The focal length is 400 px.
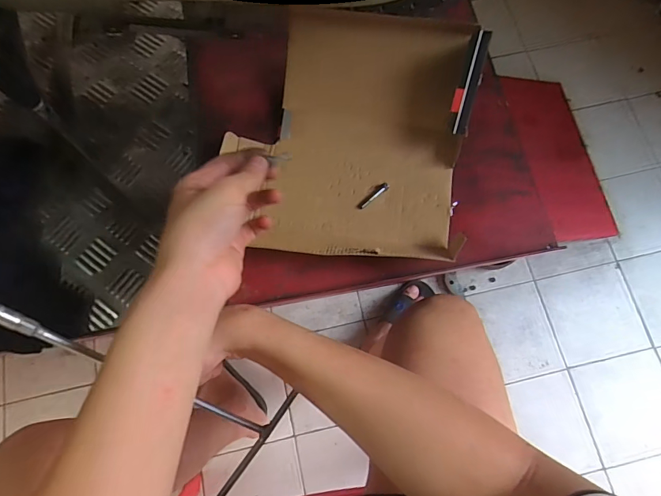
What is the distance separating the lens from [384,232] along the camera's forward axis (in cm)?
44.9

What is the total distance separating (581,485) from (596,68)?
1.082 metres

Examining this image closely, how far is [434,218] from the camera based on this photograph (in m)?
0.452

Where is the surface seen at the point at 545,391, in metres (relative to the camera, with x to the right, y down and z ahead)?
(0.442, 0.296, 0.828)

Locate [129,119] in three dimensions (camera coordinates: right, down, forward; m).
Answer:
(-0.248, -0.158, 0.495)

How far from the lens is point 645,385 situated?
85.8 cm

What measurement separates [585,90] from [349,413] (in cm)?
109.0

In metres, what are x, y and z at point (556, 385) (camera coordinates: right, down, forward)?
(0.463, 0.281, 0.824)

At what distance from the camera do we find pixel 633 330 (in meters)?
0.869

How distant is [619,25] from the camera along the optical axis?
0.985 metres

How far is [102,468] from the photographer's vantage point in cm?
22.2

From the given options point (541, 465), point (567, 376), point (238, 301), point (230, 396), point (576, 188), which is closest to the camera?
point (541, 465)

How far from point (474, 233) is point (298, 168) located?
0.698 feet

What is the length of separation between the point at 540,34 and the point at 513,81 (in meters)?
0.142

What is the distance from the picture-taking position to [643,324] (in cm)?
86.3

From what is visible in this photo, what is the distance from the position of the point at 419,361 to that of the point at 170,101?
1.385ft

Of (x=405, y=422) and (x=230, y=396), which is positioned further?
(x=230, y=396)

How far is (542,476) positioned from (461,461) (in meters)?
0.053

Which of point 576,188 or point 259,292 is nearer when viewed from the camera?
point 259,292

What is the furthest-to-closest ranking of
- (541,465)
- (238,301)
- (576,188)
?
(576,188)
(238,301)
(541,465)

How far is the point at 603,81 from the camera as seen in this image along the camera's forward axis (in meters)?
1.006

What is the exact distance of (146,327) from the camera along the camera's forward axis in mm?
244
